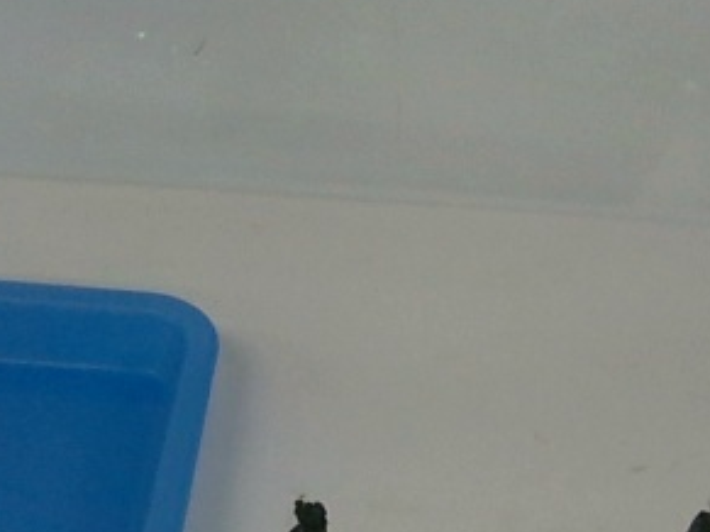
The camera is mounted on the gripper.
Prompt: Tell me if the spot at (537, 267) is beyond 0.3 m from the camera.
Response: Yes

